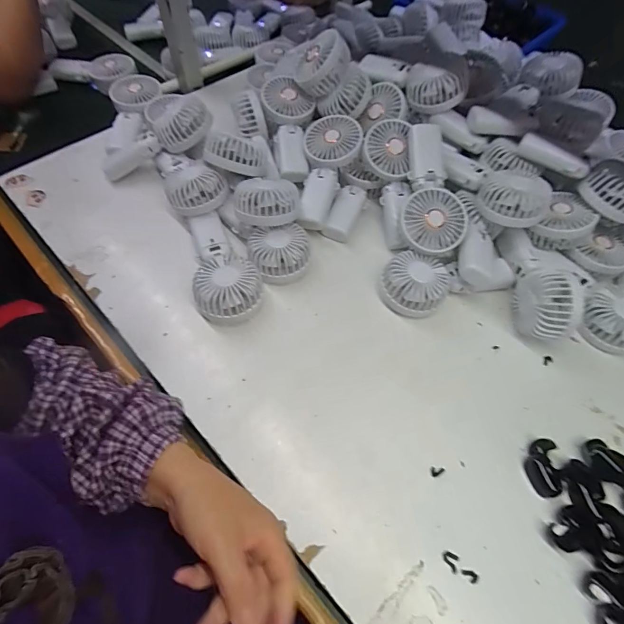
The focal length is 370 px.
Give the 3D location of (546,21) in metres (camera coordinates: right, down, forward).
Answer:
(0.613, -0.761, 0.966)

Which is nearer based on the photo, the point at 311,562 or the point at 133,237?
the point at 311,562

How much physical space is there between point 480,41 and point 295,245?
0.58m

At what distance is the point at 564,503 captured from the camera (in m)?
0.38

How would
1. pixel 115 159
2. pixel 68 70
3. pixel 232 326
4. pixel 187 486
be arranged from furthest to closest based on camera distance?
pixel 68 70 > pixel 115 159 > pixel 232 326 > pixel 187 486

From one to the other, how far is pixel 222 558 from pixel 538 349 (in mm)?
438

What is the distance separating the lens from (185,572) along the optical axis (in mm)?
284

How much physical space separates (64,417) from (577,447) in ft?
1.75

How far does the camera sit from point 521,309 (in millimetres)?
474

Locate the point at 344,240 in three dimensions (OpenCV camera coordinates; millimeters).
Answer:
(49, -107, 553)

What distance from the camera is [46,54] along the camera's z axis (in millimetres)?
826

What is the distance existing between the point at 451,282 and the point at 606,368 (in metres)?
0.22

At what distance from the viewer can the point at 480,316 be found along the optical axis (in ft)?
1.64

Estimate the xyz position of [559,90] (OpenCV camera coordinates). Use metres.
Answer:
(0.406, -0.363, 0.606)

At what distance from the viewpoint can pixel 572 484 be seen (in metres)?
0.39

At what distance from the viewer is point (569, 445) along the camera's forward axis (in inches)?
16.63

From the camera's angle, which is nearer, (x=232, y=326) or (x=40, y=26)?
(x=232, y=326)

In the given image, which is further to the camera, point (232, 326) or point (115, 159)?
point (115, 159)

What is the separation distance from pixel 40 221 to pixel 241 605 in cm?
56.5

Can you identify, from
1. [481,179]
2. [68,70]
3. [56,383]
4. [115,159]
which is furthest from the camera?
[68,70]

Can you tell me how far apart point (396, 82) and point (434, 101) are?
80 millimetres

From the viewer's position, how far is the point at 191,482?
295mm

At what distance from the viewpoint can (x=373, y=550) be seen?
35.9cm
